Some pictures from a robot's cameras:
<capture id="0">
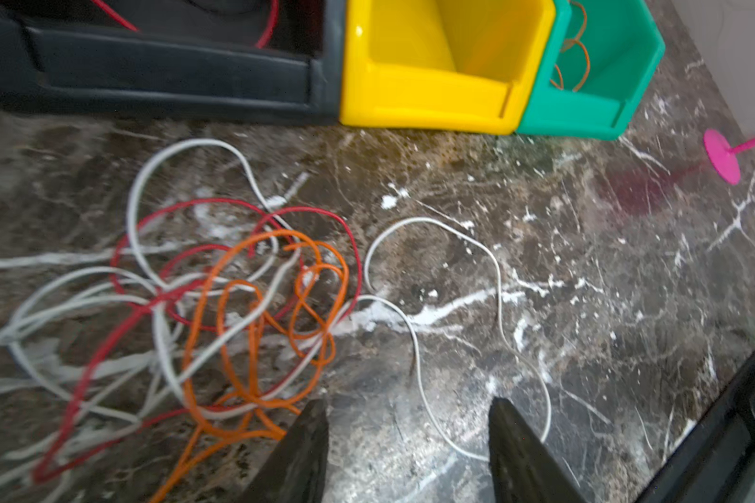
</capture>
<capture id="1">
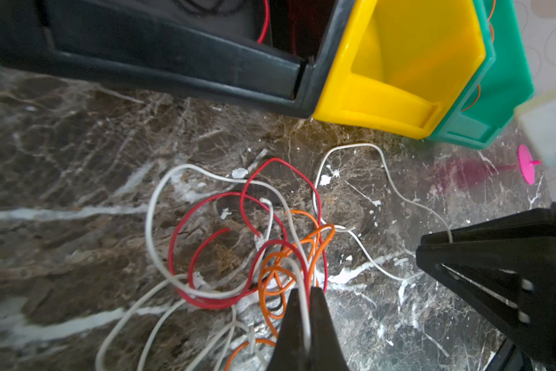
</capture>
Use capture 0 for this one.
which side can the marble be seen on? Right
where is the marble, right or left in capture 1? Left
